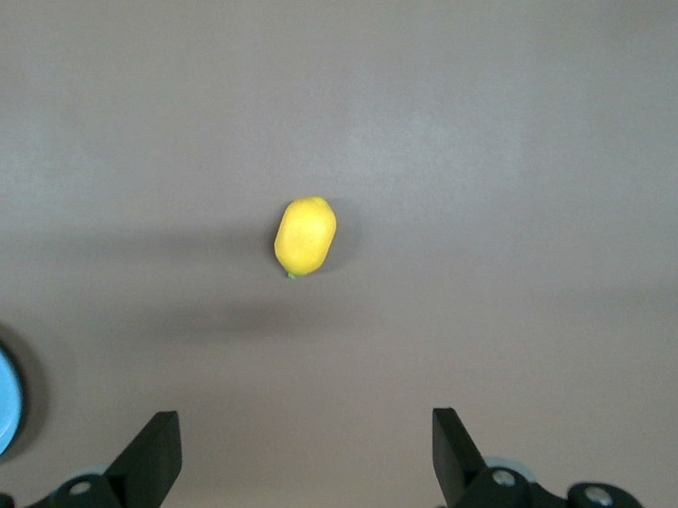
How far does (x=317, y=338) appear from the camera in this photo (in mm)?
517

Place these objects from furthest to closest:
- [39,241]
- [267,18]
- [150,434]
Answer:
[39,241] → [267,18] → [150,434]

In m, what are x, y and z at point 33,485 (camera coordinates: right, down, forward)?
(-0.392, 0.297, 0.540)

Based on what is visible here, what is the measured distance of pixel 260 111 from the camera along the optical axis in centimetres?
47.9

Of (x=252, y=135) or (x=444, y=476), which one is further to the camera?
(x=252, y=135)

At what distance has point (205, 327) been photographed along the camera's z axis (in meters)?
0.513

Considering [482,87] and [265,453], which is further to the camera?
[265,453]

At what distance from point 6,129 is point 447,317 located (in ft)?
1.810

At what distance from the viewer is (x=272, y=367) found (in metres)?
0.521

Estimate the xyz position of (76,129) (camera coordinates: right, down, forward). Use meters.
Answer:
(-0.296, -0.141, 0.479)

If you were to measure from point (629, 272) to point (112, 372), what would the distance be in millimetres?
637

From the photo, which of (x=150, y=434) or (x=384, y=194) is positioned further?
(x=384, y=194)

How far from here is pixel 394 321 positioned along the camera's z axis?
0.515 meters

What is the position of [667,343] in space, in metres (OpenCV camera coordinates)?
(0.402, 0.110, 0.523)

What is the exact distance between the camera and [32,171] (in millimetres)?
485

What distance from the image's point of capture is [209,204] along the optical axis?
493 mm

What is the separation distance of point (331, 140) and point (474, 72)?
6.87 inches

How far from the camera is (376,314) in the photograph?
0.513m

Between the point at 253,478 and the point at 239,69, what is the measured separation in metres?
0.496

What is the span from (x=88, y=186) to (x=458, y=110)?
43.0cm

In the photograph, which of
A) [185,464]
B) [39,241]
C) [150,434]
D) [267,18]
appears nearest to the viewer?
[150,434]

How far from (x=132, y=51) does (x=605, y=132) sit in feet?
1.757

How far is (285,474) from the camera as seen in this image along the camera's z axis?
0.541 m
